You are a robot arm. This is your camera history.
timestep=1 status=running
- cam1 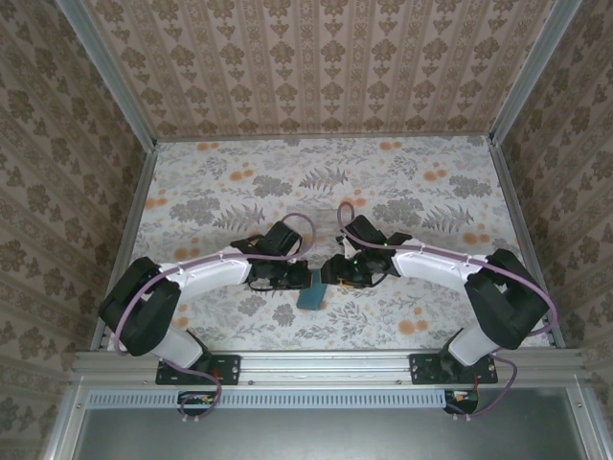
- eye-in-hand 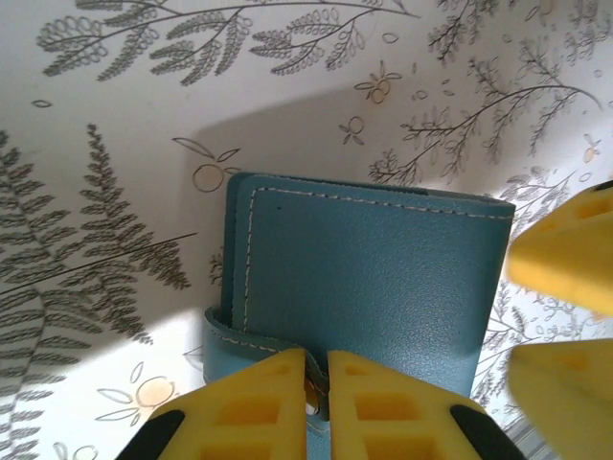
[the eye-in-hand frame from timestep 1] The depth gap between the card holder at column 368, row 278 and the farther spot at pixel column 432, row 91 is 48 mm.
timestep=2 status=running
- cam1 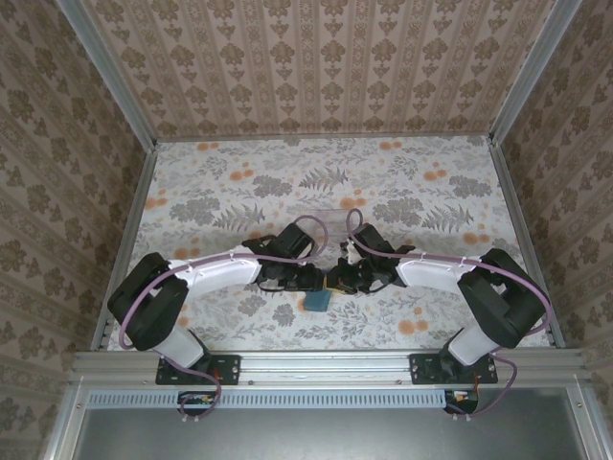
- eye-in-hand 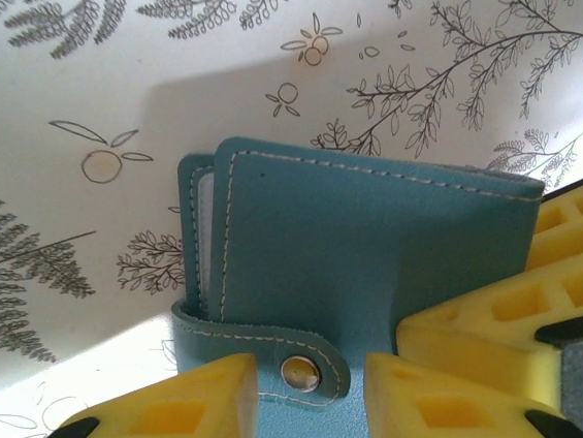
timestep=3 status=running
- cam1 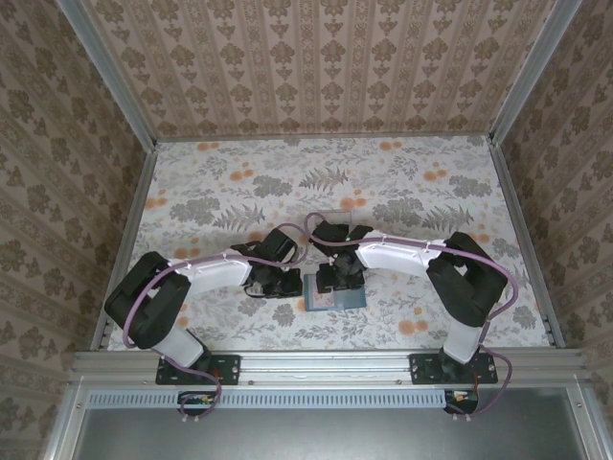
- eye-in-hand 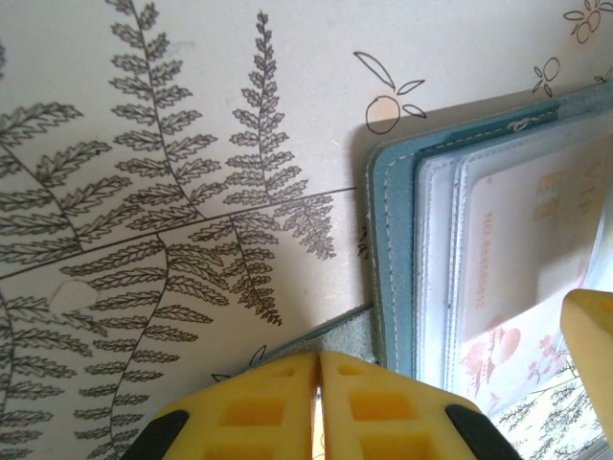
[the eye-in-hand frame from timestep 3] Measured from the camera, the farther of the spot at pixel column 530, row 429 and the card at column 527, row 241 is the spot at pixel column 530, row 429.
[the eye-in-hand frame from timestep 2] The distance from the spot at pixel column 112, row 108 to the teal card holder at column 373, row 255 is 69 mm.
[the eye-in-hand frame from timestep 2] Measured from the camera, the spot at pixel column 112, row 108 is 95 mm away.
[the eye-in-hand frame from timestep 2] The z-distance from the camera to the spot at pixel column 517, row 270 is 86 mm.
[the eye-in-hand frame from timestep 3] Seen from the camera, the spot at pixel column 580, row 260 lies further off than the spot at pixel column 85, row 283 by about 48 mm.
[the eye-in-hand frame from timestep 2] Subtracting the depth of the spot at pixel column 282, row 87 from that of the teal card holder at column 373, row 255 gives -26 mm.
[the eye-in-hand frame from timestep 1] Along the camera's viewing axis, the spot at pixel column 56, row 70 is 82 mm out.
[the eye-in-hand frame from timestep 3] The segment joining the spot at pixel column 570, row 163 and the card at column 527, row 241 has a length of 22 mm.
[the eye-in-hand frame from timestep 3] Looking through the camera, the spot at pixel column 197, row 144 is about 64 mm away.
